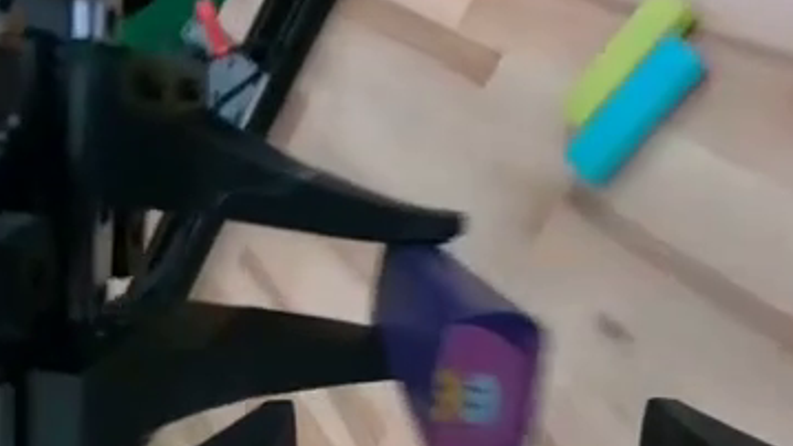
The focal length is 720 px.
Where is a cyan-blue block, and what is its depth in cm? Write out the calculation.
Position in the image: (670, 73)
Opposite edges: (577, 173), (692, 48)
Size in the image = sqrt((692 - 577)^2 + (173 - 48)^2) = 170 px
Actual size: about 7.7 cm
Distance from the camera = focal length * actual size / size in the image = 720 * 7.7 / 170 = 32.6 cm
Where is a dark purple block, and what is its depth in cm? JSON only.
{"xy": [462, 338], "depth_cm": 9.9}
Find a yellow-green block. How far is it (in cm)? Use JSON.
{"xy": [659, 20], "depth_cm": 34.6}
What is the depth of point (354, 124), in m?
0.522
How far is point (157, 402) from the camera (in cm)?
14.9
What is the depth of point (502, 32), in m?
0.436
